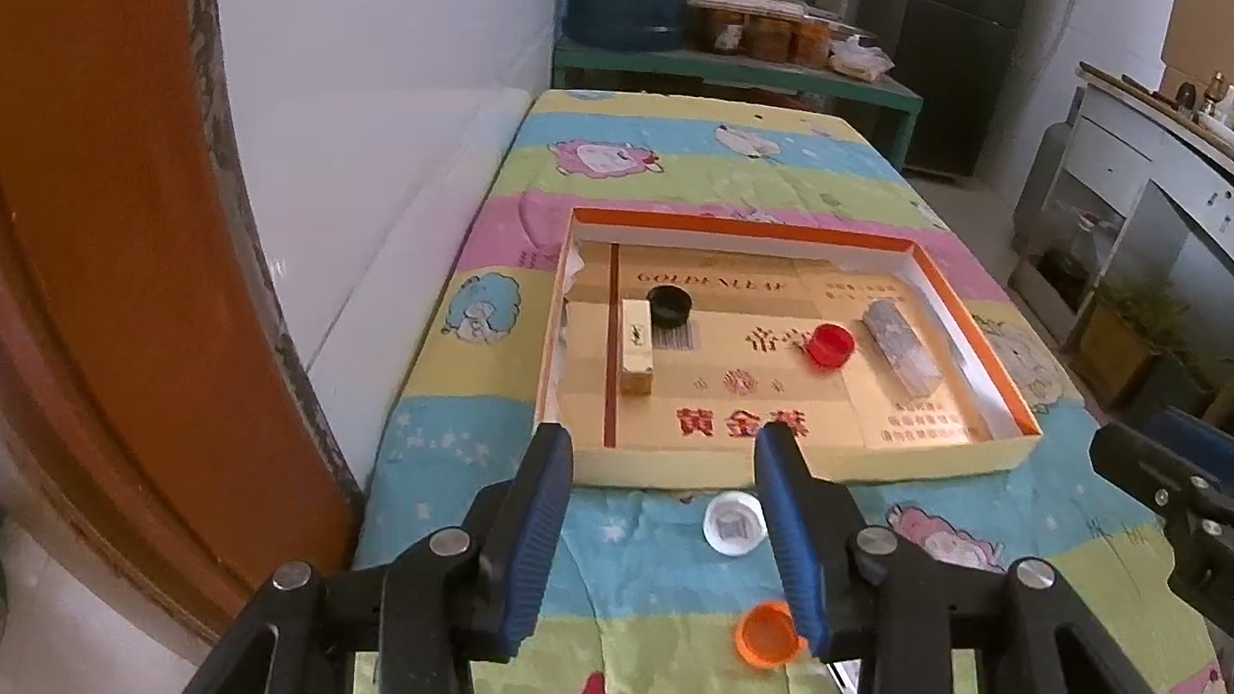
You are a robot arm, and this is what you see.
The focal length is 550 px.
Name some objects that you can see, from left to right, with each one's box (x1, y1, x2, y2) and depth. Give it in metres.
1. shallow cardboard box: [535, 207, 1042, 489], 0.294 m
2. green bench: [552, 40, 922, 169], 1.001 m
3. small beige box: [619, 299, 654, 395], 0.307 m
4. black bottle cap: [647, 285, 692, 330], 0.353 m
5. white bottle cap: [703, 491, 766, 557], 0.247 m
6. orange bottle cap: [734, 601, 804, 669], 0.199 m
7. red bottle cap: [805, 323, 855, 369], 0.355 m
8. clear plastic package: [863, 298, 944, 399], 0.335 m

